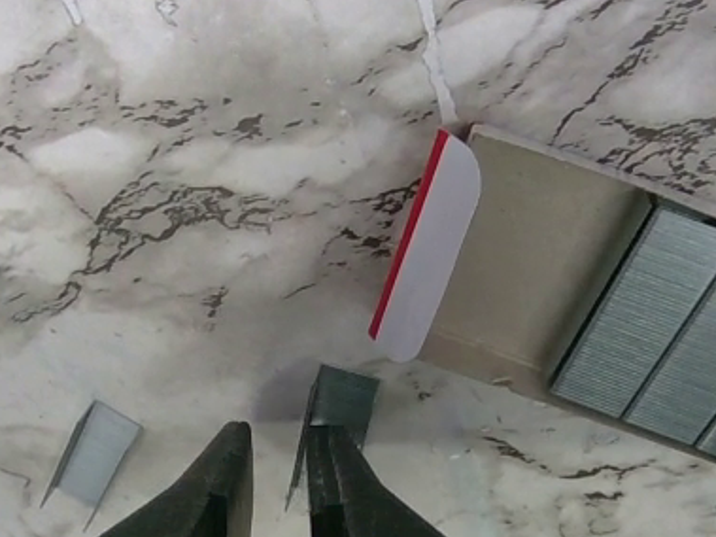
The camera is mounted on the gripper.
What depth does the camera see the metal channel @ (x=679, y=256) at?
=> Looks like 107 mm.
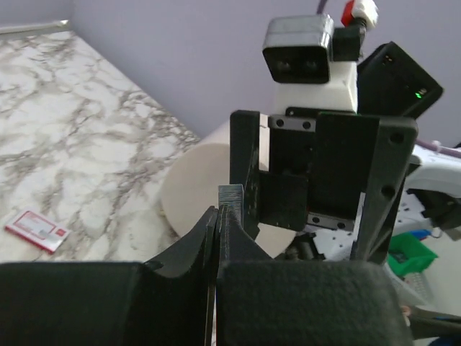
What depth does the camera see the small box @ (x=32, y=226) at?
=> Looks like 383 mm.
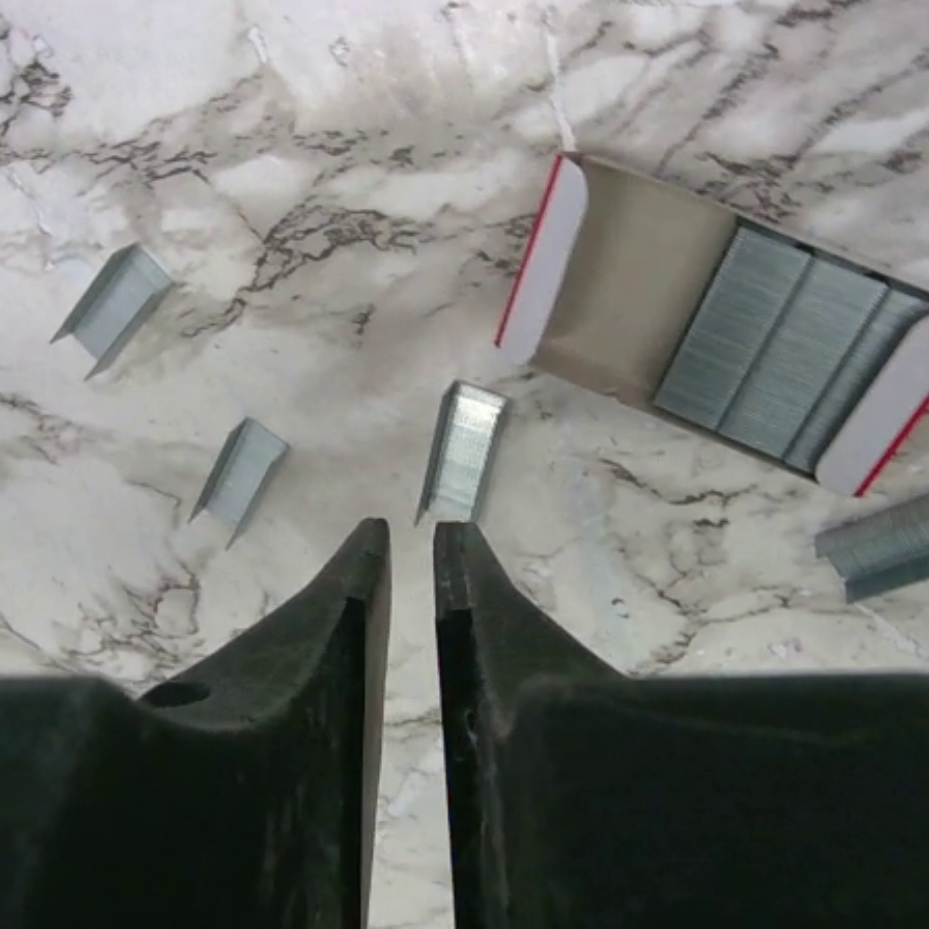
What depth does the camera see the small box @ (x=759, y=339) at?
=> Looks like 140 mm.
